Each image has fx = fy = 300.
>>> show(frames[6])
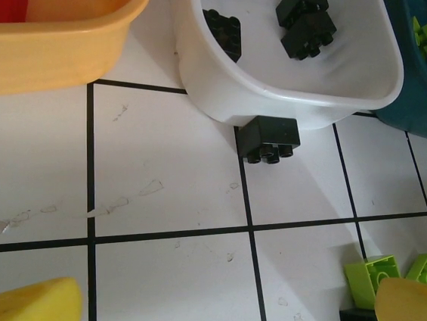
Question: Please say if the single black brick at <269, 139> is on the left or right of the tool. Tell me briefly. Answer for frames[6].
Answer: Right, no doubt.

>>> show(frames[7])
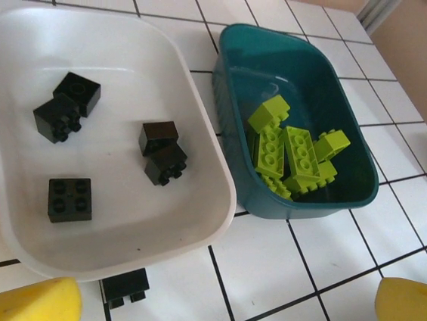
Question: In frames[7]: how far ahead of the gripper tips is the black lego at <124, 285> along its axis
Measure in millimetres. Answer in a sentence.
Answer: The black lego at <124, 285> is 92 mm ahead.

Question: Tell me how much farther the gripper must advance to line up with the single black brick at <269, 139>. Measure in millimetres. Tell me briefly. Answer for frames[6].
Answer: About 116 mm, forward only.

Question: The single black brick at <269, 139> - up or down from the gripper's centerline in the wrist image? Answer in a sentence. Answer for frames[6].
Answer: The answer is up.

